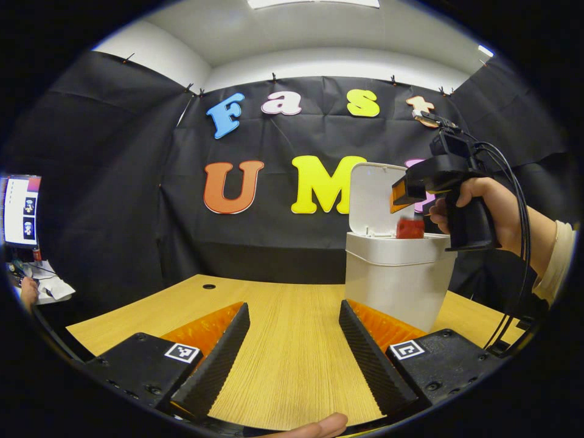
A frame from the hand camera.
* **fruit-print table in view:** No
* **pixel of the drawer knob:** Not found
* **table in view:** Yes
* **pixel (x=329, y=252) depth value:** 721 millimeters
